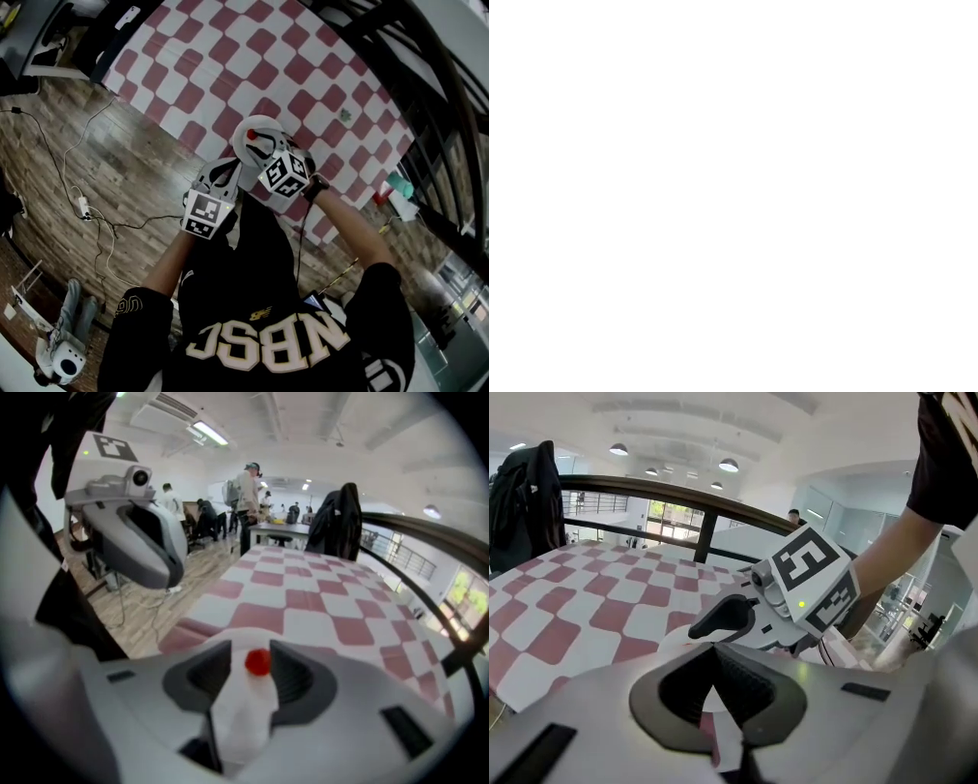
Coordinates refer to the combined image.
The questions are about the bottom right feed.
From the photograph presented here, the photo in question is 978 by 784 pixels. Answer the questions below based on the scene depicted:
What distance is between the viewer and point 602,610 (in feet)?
0.68

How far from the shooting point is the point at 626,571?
0.34m

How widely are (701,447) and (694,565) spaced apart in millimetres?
5828

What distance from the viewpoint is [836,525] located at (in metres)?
3.47

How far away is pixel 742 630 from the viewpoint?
6.20 inches

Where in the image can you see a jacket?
(526, 502)

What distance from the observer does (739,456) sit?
403.8cm

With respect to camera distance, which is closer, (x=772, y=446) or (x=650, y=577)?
(x=650, y=577)

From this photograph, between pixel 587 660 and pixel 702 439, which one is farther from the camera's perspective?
pixel 702 439

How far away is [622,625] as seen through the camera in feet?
0.68

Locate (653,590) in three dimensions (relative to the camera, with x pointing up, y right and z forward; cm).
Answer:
(-1.0, -19.5, 32.2)

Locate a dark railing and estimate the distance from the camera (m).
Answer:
(647, 487), 0.441 m

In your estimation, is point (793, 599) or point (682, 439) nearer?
point (793, 599)

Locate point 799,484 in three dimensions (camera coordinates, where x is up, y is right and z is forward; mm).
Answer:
(2261, 1561, 2722)

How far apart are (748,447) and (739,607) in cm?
559.1

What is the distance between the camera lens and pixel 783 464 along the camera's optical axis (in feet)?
9.42

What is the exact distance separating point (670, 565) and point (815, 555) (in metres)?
0.47

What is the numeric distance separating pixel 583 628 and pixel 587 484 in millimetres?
684

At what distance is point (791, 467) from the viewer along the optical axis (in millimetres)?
2588
